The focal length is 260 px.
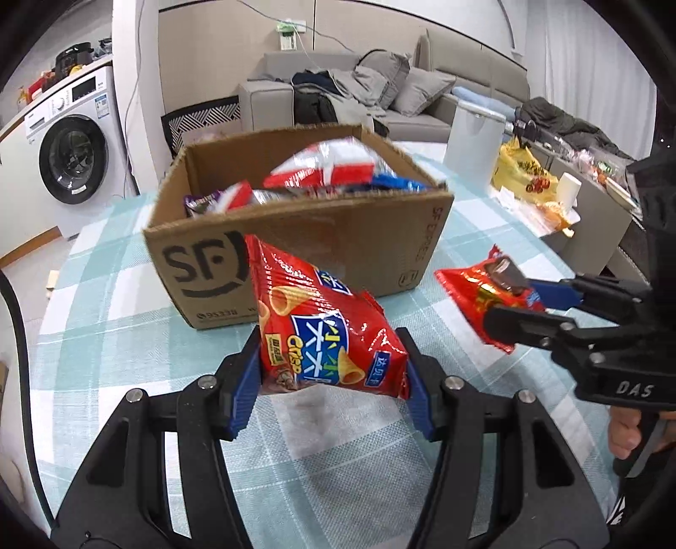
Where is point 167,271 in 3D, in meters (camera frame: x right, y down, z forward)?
(-0.117, 0.004, 0.161)

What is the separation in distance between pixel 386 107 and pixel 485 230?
5.197 ft

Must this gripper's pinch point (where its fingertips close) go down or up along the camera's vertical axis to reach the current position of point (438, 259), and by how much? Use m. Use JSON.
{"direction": "up", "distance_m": 0.042}

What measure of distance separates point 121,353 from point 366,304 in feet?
0.849

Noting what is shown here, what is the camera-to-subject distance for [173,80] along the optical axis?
128.8cm

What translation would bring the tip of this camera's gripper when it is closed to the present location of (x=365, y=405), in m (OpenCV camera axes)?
(0.028, 0.078, 0.057)

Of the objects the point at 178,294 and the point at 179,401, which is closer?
the point at 179,401

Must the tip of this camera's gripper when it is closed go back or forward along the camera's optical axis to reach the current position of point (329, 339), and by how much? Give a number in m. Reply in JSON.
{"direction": "back", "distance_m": 0.035}

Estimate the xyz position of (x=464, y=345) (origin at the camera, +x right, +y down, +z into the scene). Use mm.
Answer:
(131, 78, 222)

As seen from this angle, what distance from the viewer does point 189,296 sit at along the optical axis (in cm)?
18.5

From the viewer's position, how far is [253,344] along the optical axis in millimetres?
96

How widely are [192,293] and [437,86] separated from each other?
2097 mm

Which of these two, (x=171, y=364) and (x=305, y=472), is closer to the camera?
(x=305, y=472)

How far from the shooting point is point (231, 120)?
1.690m

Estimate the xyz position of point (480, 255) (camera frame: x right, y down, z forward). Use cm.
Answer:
(21.1, -1.4, 32.5)

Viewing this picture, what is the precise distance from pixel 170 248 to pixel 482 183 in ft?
2.861

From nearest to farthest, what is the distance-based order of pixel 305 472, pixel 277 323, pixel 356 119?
pixel 277 323, pixel 305 472, pixel 356 119

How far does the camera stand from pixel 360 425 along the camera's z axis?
0.175 m

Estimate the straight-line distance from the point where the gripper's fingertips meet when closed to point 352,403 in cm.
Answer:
9.7

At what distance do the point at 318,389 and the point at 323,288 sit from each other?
0.430 ft

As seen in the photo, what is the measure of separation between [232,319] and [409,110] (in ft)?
6.318

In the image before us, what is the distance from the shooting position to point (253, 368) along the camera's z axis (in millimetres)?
86

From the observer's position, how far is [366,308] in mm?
106

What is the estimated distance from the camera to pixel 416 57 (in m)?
1.775

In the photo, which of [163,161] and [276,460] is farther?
[163,161]

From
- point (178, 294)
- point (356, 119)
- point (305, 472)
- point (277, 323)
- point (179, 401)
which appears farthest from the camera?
point (356, 119)

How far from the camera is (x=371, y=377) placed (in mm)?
96
